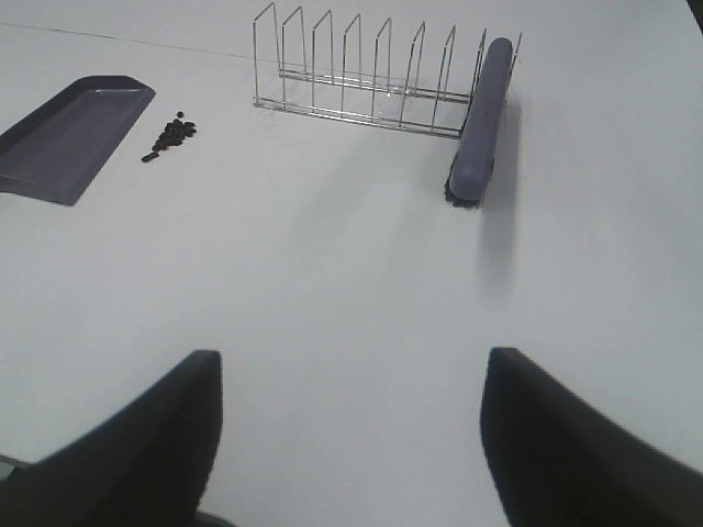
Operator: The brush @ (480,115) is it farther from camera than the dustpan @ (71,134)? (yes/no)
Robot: no
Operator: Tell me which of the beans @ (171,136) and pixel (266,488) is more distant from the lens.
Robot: the beans @ (171,136)
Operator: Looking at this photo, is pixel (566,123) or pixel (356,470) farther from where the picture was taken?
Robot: pixel (566,123)
